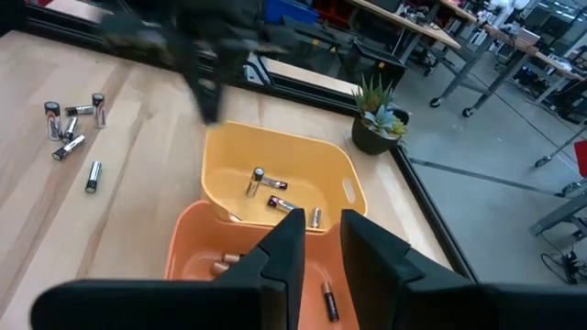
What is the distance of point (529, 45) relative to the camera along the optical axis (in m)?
3.02

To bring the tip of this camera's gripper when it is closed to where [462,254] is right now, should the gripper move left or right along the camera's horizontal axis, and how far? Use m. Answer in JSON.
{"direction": "right", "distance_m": 0.255}

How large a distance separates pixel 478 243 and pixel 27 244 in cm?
221.2

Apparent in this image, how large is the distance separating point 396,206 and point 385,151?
160 millimetres

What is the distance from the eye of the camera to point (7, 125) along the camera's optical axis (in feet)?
1.15

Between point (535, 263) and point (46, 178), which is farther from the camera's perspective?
point (535, 263)

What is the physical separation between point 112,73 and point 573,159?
4.98 meters

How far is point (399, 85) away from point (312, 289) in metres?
3.55

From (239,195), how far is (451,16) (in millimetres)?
4247

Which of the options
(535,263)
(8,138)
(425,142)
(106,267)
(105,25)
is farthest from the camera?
(425,142)

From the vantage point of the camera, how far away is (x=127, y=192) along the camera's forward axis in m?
0.35

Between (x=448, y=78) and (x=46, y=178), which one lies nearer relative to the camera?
(x=46, y=178)

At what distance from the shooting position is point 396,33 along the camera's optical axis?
9.628ft

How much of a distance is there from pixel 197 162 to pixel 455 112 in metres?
3.80

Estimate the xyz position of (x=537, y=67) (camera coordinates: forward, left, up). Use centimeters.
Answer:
(500.0, -412.2, 170.4)

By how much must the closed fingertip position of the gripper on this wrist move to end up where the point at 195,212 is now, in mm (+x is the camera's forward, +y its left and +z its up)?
(177, 106, -25)

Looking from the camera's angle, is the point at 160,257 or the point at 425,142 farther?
the point at 425,142

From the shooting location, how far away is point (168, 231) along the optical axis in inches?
13.09

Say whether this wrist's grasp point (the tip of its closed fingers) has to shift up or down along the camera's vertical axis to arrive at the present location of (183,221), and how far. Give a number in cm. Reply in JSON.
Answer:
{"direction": "down", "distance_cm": 3.2}

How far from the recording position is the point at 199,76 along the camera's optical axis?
0.28 meters

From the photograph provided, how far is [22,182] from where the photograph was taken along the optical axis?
31.0 centimetres

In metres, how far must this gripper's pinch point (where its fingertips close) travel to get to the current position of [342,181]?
0.32

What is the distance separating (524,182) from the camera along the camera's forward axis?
2.84 meters

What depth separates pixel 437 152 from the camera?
2603mm

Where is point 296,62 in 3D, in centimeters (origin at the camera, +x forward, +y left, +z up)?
(228.4, -1.4, 80.5)

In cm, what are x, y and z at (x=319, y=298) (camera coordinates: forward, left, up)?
(33.7, -2.8, -14.9)

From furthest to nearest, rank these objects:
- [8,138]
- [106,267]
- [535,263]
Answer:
[535,263], [8,138], [106,267]
